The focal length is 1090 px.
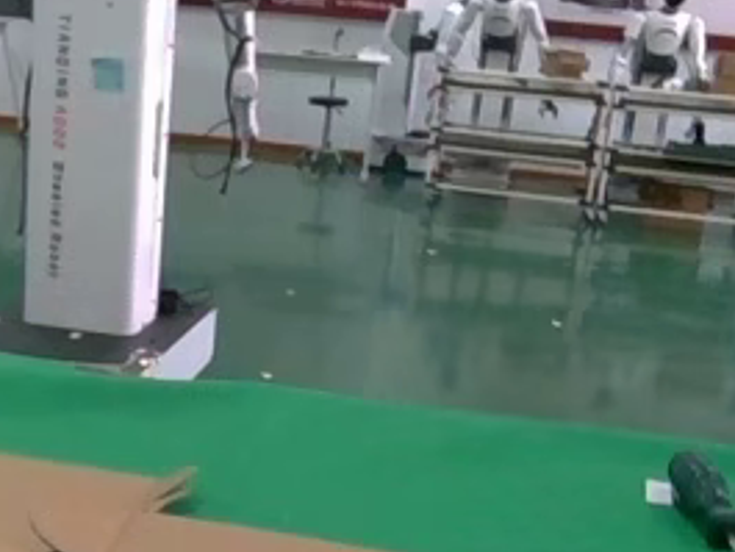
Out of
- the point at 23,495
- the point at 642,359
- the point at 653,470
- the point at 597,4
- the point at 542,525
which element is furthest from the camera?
the point at 597,4

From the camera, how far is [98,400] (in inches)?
29.71

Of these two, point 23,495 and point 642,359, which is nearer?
point 23,495

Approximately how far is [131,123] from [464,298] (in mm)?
2188

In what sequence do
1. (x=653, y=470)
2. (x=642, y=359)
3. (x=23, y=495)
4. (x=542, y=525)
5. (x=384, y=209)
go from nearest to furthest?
(x=23, y=495), (x=542, y=525), (x=653, y=470), (x=642, y=359), (x=384, y=209)

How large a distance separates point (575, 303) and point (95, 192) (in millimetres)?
2492

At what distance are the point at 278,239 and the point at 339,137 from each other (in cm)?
203.7

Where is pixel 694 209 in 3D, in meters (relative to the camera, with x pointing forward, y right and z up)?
(6.362, 1.840, 0.366)

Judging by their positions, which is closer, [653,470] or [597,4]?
[653,470]

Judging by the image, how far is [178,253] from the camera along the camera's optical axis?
464.8cm

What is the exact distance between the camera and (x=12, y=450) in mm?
661

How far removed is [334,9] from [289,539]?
663.6cm

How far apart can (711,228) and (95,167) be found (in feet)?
15.098

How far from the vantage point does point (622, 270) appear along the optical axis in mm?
5186

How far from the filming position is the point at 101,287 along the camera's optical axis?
2.590m

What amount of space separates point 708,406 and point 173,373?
1815 millimetres

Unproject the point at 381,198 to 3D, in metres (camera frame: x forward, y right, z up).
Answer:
(6.249, 0.068, 0.431)

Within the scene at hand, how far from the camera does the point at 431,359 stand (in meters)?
3.682

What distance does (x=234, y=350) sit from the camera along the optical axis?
3554 mm

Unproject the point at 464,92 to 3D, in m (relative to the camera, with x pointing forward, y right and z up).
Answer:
(6.434, 0.546, 1.044)

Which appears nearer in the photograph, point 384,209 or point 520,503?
point 520,503

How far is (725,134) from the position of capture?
6.233 metres

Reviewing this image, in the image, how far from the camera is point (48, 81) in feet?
8.190
